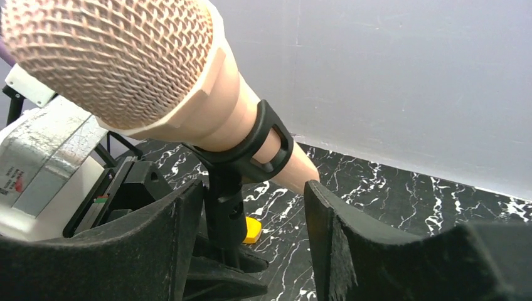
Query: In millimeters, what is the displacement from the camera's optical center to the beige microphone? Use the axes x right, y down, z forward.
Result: [-29, -21, 60]
